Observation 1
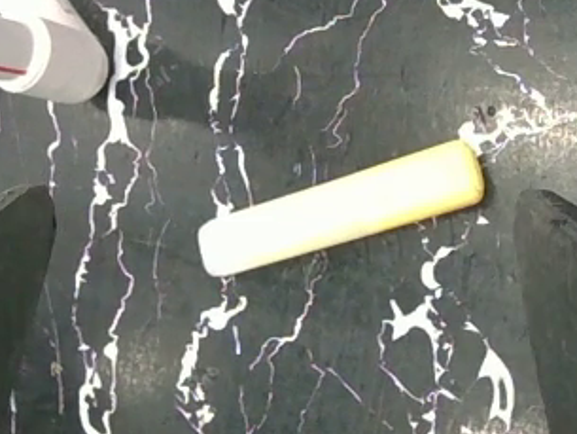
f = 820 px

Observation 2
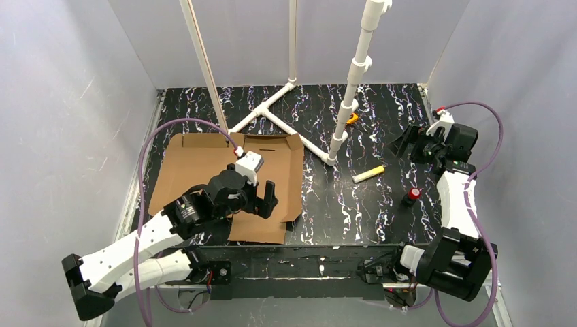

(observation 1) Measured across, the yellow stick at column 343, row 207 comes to 0.024 meters.
